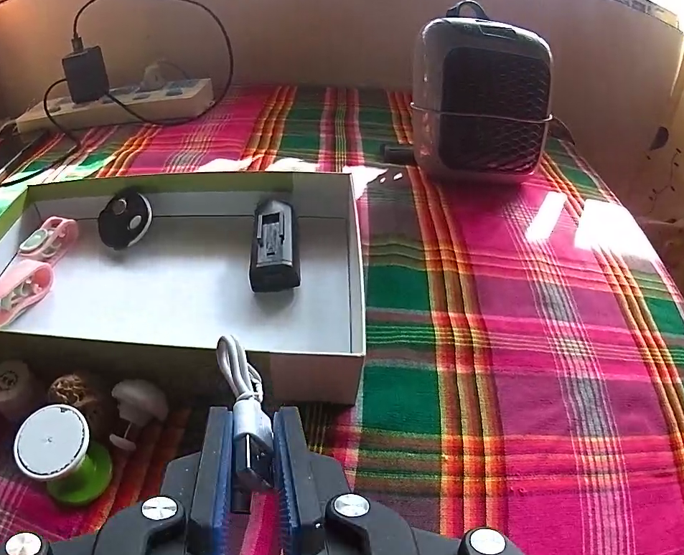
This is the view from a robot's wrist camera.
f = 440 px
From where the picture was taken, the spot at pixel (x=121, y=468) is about 15.6 centimetres away.
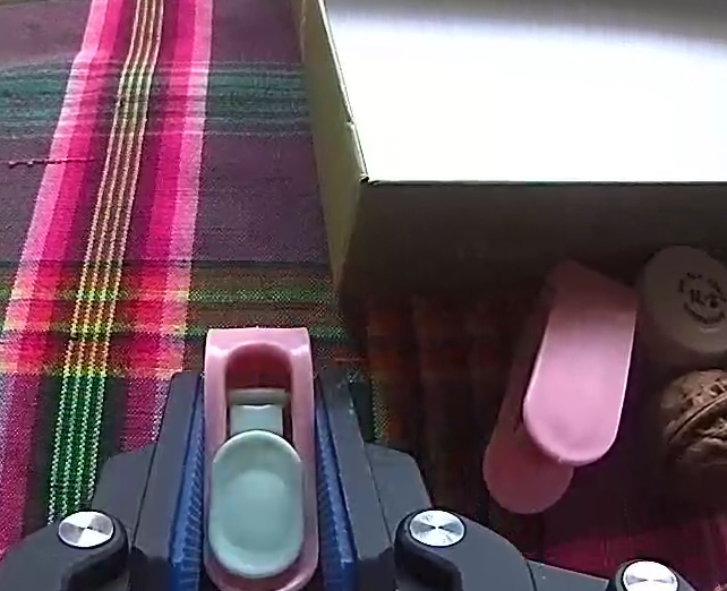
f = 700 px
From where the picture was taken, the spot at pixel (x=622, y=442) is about 13.6 centimetres away.
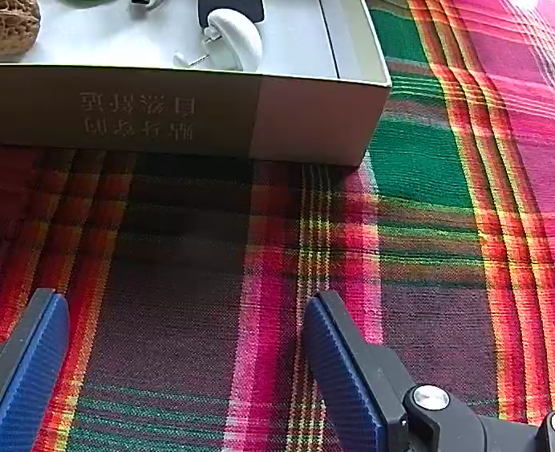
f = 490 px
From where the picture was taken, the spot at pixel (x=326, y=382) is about 10.4 centimetres away.
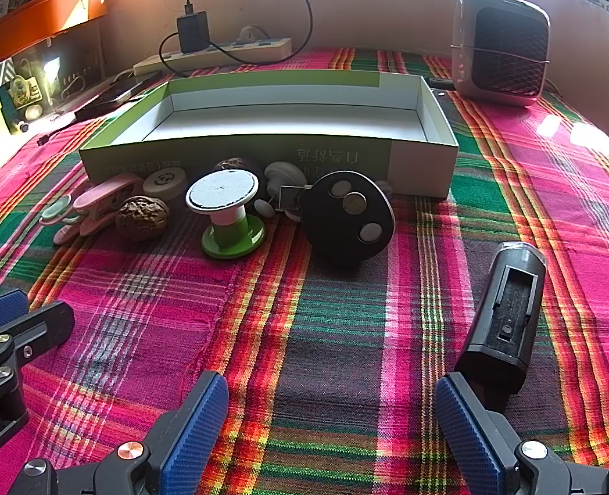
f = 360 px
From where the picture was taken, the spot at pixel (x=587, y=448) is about 8.5 centimetres away.
